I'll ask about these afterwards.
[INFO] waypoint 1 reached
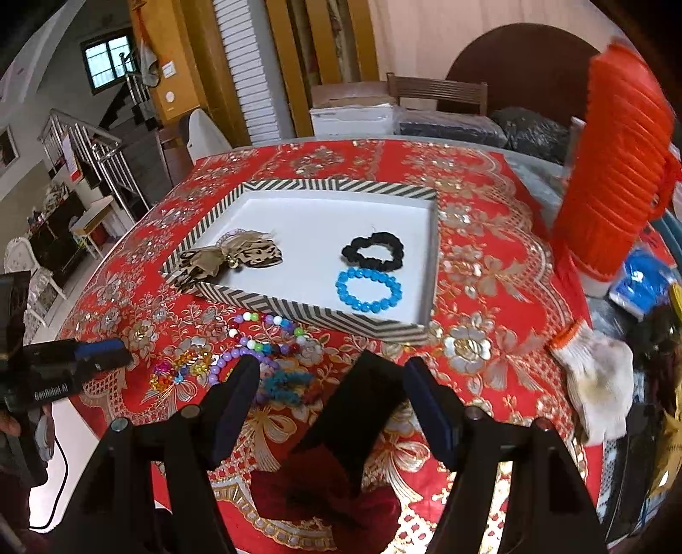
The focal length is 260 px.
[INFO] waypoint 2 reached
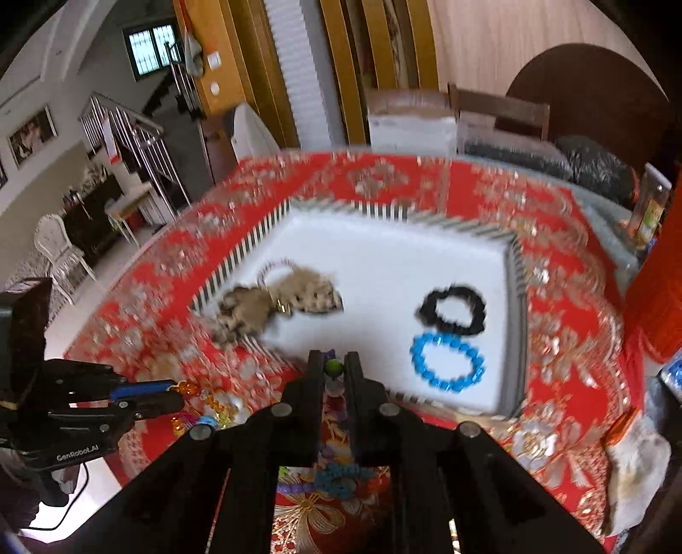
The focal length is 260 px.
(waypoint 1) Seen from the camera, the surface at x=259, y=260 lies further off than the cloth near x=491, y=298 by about 3.1 inches.
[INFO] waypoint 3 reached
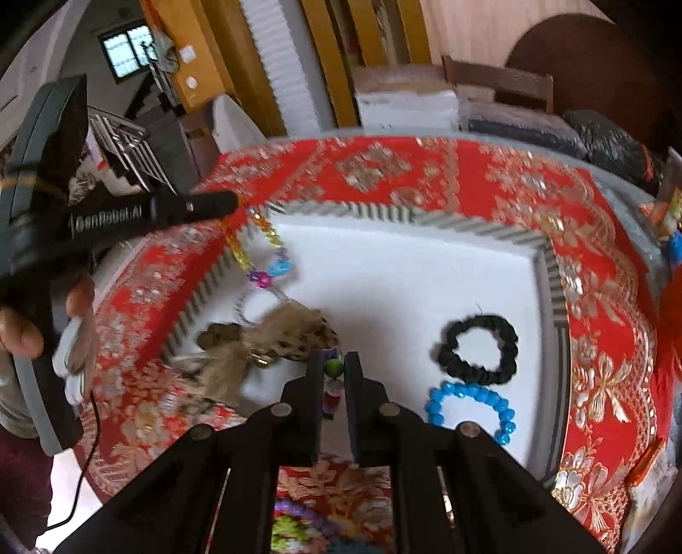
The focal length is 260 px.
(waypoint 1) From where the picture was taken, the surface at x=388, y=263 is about 10.9 inches away.
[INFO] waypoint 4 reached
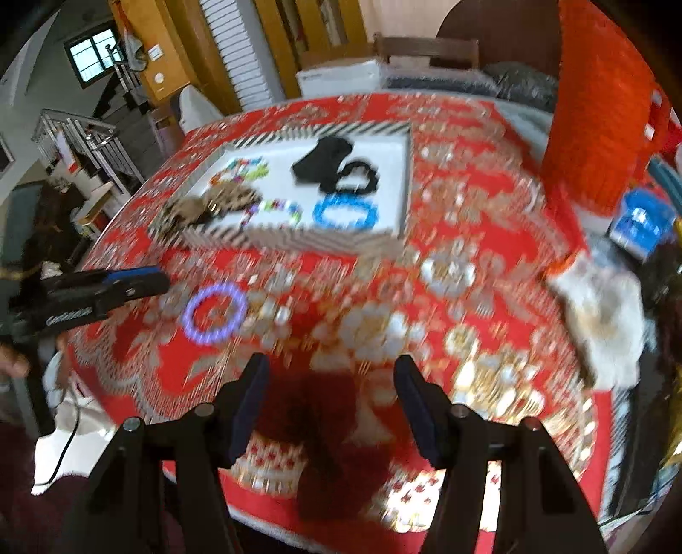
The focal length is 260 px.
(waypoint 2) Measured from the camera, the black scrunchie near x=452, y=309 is 9.5 inches away.
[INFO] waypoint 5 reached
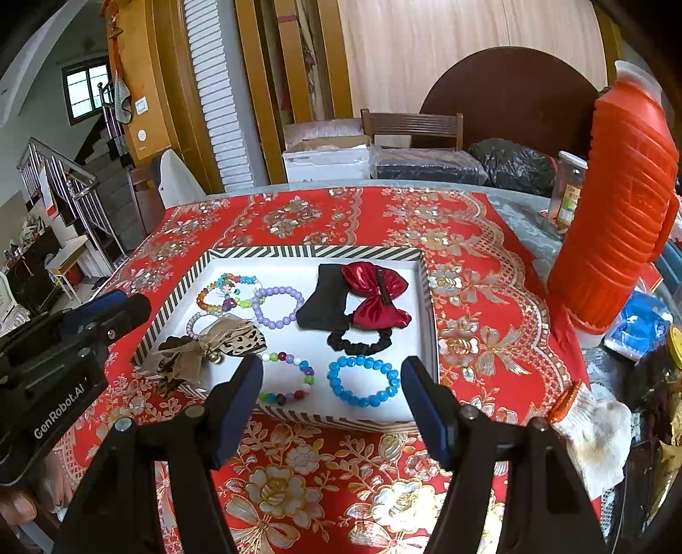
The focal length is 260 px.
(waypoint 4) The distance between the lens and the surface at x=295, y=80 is 35.8 inches.
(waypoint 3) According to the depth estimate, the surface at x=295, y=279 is 10.5 inches from the camera.
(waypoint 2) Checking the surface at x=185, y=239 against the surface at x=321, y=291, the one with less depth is the surface at x=321, y=291.
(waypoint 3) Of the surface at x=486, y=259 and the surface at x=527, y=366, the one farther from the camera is the surface at x=486, y=259.
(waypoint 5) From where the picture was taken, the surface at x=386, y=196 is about 21.1 inches away.
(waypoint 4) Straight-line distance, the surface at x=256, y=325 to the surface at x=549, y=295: 10.1 inches.
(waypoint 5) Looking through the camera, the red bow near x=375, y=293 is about 11.7 inches away.
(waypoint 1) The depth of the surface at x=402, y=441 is 6.7 inches.
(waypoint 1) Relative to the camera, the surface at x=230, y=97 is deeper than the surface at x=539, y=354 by 31.0 inches.
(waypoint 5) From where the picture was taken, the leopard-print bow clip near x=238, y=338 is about 11.1 inches away.
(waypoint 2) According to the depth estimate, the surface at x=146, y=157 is 66.0 inches from the camera.
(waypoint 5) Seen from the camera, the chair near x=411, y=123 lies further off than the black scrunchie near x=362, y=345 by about 20.5 inches.
